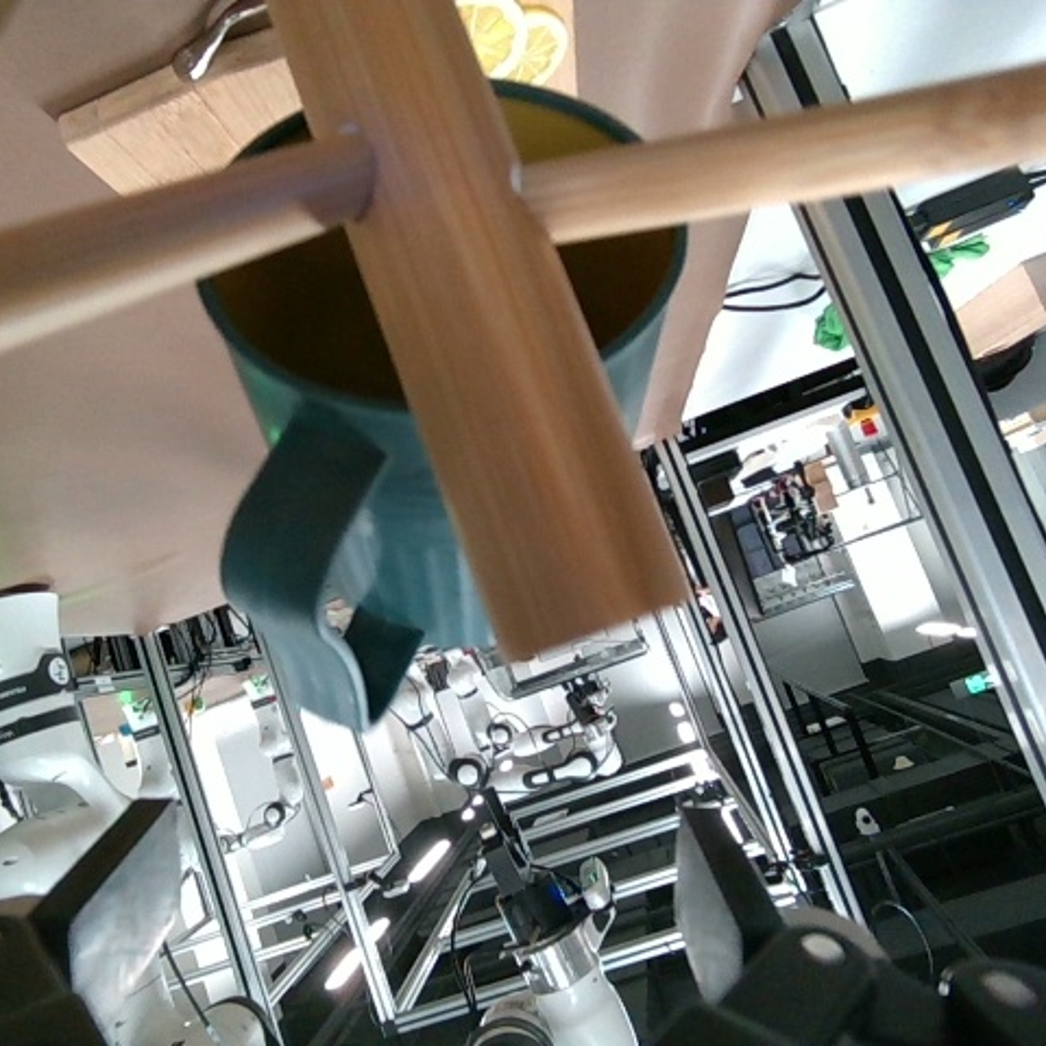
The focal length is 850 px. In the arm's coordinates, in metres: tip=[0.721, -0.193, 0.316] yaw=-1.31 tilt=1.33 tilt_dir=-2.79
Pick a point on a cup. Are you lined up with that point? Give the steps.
Cup: at (415, 502)
Where the gripper would land if it went straight down: (376, 698)
Offset right in the picture ~ 0.022 m
Offset up in the picture ~ 0.032 m
Picture right, in the arm's axes = (cos(yaw), sin(yaw)) = (cos(-1.31), sin(-1.31)) = (0.258, -0.966)
Picture up, in the arm's axes = (-sin(yaw), cos(yaw)) = (0.966, 0.258)
Move = offset right * picture right + offset up * picture up = 0.022 * (0.258, -0.966) + 0.032 * (0.966, 0.258) = (0.037, -0.013) m
Target = tip + move = (0.721, -0.193) + (0.037, -0.013) = (0.758, -0.206) m
Length of the move = sqrt(0.037**2 + (-0.013)**2) = 0.039 m
Lined up (within 0.02 m)? 0.039 >= 0.02, so no
